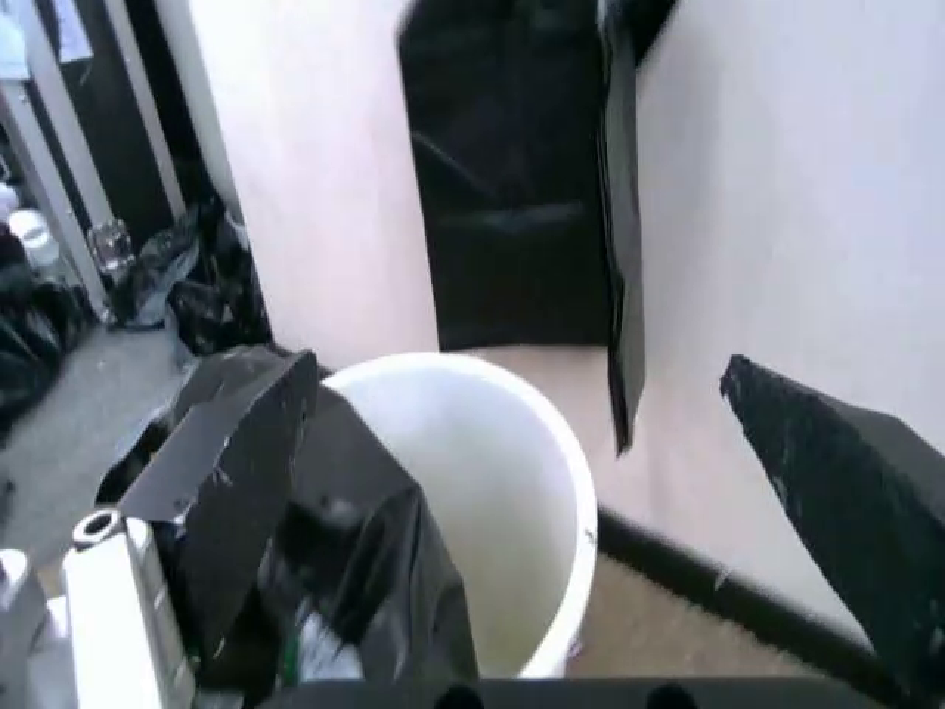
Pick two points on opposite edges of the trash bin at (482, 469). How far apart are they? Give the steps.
Real span: about 22.6 cm
Endpoints: (420, 353), (573, 638)
Span in pixels = sqrt((573 - 420)^2 + (638 - 353)^2) = 323 px
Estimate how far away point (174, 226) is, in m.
1.106
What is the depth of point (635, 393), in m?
0.411
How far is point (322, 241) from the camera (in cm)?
71.1
